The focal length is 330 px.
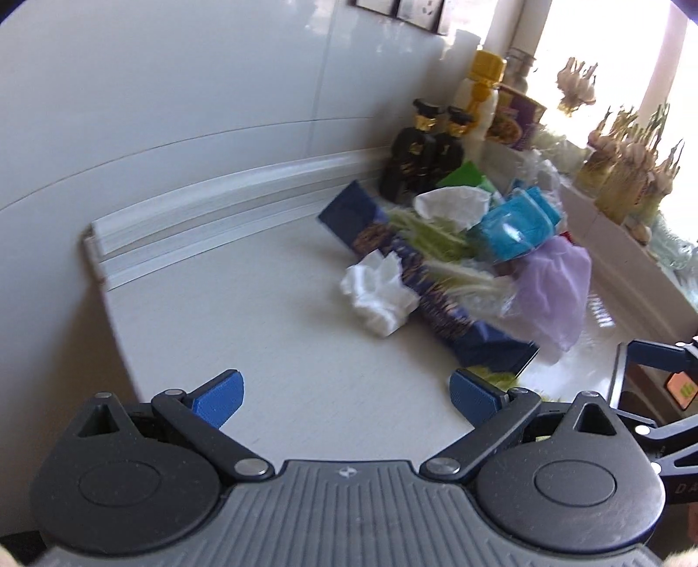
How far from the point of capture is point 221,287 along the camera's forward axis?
0.227 metres

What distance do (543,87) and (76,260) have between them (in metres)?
0.636

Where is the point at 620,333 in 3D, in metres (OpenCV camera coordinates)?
(0.353, 0.051, 0.308)

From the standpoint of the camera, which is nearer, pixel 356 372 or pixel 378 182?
pixel 356 372

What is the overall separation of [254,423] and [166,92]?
228 millimetres

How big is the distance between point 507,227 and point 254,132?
240mm

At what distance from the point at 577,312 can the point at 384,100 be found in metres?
0.299

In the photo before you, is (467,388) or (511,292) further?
(511,292)

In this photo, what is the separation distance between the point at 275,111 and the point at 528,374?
309mm

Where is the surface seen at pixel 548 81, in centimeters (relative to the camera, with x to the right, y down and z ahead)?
(31.7, -34.3, 35.6)

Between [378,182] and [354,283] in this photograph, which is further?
[378,182]

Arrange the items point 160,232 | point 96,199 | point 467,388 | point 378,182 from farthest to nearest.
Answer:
1. point 378,182
2. point 160,232
3. point 96,199
4. point 467,388

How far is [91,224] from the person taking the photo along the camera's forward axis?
18.1 centimetres

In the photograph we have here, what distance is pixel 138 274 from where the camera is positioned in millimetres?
217

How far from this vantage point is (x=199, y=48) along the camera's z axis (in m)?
0.156

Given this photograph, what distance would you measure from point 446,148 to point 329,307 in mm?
251

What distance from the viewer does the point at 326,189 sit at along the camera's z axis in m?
0.337

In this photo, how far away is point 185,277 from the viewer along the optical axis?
225 mm

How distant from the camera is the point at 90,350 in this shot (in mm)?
233

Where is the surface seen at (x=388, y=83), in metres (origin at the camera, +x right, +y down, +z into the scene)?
(0.042, -0.235, 0.299)

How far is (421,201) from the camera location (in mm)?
288

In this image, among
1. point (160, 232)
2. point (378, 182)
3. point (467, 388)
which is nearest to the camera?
point (467, 388)

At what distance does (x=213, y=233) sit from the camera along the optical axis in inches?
10.22
